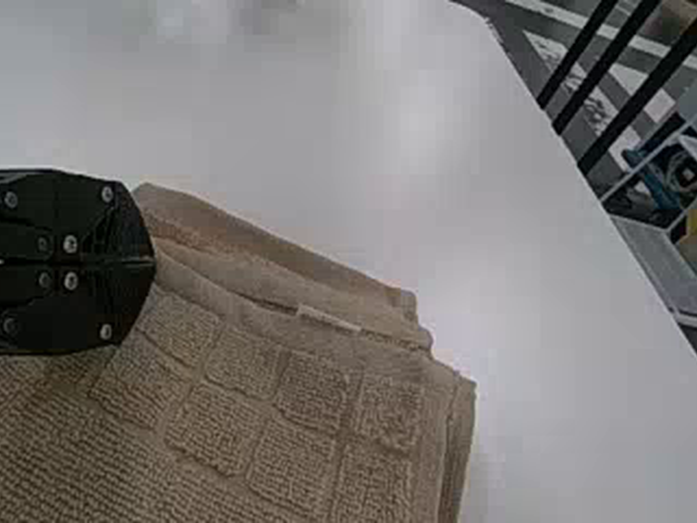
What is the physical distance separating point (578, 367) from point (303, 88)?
1.011ft

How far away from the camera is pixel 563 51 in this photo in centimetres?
404.7

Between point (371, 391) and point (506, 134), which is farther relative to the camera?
point (506, 134)

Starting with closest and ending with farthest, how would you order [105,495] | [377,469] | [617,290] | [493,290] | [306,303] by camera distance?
[105,495], [377,469], [306,303], [493,290], [617,290]

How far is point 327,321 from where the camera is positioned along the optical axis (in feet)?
0.784

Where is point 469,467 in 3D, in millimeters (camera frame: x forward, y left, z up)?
(223, -55, -95)

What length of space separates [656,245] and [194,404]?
2.308 m

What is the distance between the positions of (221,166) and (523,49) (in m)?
4.090

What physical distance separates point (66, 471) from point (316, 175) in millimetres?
234

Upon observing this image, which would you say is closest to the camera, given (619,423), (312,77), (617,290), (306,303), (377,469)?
(377,469)

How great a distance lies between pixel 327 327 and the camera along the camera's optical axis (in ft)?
0.777

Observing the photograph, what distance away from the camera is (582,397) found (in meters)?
0.278

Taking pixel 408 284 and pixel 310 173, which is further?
pixel 310 173

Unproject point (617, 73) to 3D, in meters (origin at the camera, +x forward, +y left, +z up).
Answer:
(4.061, -2.214, 1.562)

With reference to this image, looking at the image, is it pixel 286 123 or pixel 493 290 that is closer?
pixel 493 290

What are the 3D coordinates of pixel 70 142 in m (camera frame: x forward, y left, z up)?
(0.273, 0.169, 0.072)

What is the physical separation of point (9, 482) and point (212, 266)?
0.121 metres

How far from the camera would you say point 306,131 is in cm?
37.0

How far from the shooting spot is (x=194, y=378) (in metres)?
0.201

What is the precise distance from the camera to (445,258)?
32.1 cm

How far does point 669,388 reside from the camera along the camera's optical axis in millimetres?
308

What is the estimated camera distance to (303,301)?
24.2cm

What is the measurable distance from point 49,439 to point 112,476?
0.028m
